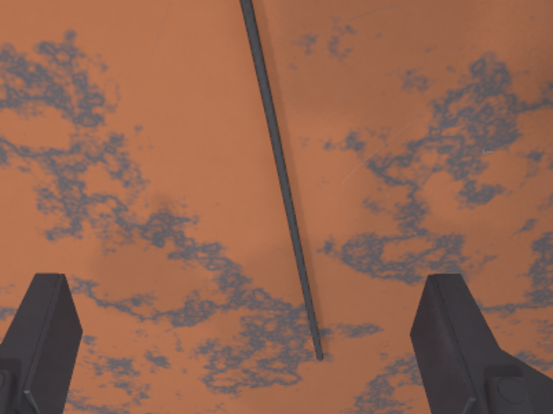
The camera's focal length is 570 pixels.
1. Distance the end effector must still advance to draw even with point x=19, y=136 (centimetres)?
10.4 centimetres
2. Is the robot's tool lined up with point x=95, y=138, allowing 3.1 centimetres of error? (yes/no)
no
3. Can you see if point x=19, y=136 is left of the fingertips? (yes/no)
yes
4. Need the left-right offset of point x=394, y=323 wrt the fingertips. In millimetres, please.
right 91 millimetres
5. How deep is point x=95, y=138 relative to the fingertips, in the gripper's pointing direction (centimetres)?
10.5 centimetres
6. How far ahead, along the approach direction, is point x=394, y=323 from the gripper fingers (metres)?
0.109 metres
